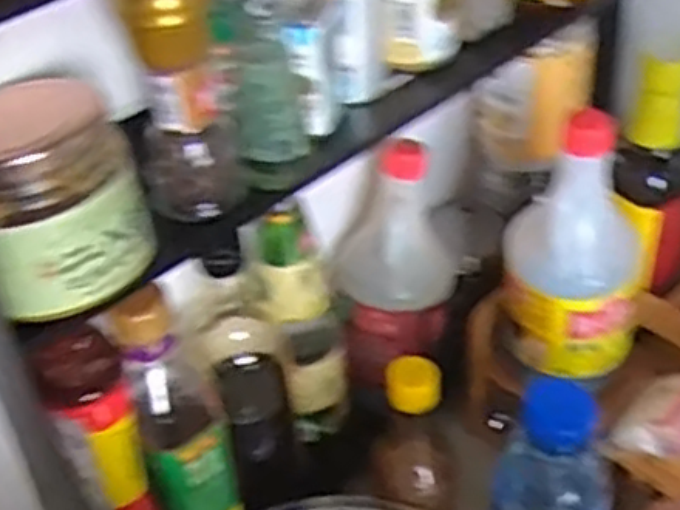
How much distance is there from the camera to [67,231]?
16.86 inches

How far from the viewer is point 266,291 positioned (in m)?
0.626

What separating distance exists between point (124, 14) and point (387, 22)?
196 millimetres

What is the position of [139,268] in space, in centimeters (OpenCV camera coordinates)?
(-9.8, 0.6, 46.8)

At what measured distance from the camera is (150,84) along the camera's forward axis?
0.486 metres

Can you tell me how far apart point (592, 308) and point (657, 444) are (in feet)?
0.330

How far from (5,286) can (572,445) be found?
320 mm

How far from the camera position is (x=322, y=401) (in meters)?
0.691

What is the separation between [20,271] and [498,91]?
0.435 m

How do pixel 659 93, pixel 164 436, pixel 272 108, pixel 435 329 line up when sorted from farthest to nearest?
pixel 435 329, pixel 659 93, pixel 164 436, pixel 272 108

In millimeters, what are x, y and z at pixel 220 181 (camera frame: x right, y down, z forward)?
(-66, -40, 524)

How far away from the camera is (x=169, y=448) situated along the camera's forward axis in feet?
1.879

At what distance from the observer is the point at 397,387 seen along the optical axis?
0.600 meters

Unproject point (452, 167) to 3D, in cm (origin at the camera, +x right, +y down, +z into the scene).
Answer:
(9.2, -7.2, 78.5)

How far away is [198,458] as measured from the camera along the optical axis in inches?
23.08

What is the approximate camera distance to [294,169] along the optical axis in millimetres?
535

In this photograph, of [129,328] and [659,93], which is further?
[659,93]

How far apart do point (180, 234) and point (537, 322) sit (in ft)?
0.876

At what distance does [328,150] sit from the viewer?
0.557m

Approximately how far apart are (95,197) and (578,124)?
0.310 m

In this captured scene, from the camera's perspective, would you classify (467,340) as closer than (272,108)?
No

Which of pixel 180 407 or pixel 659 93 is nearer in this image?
pixel 180 407

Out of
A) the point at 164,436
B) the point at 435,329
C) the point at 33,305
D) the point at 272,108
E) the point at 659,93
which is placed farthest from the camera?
the point at 435,329
